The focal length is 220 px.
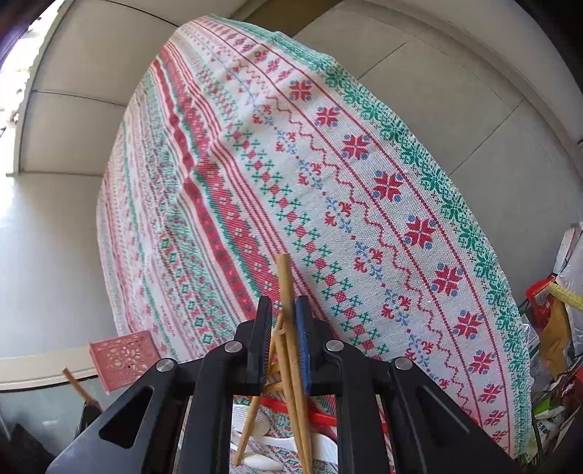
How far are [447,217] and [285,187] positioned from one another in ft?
0.320

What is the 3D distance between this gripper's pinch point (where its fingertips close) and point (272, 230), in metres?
0.051

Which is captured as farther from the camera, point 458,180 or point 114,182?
point 114,182

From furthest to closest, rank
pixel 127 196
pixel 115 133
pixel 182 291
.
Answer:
pixel 115 133, pixel 127 196, pixel 182 291

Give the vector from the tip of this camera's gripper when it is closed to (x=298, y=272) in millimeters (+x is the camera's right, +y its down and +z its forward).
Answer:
(7, -21, 8)

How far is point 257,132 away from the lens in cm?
14.6

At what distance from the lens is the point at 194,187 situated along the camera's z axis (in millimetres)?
185

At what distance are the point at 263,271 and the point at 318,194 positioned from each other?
0.064 metres

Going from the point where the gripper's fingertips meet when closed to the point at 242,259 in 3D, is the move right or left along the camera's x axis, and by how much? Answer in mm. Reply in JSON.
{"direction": "left", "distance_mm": 32}

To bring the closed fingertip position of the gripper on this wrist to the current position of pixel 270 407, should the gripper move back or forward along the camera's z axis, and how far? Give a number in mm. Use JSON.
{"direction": "forward", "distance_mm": 27}

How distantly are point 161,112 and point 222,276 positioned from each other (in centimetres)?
26.2

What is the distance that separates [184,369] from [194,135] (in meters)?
0.214

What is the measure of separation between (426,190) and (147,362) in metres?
0.361

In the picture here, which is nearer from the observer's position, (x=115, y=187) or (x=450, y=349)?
(x=450, y=349)

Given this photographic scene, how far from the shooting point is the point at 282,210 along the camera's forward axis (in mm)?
141

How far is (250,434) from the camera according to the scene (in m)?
0.162

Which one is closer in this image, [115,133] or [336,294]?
[336,294]

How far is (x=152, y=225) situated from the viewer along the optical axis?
9.92 inches

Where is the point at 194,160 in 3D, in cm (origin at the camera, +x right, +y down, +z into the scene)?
(-8.9, -8.4, 19.7)

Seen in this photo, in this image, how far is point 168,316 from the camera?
231 millimetres

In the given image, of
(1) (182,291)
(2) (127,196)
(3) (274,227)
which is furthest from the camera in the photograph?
(2) (127,196)

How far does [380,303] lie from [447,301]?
0.126 feet

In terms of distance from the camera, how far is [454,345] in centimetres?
8.7

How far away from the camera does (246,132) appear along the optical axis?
0.149 metres

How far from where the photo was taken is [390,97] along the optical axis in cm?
36.2

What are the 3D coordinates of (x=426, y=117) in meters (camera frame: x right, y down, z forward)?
(0.285, -0.259, 0.329)

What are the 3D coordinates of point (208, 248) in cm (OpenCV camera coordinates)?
(-6.4, 0.2, 18.1)
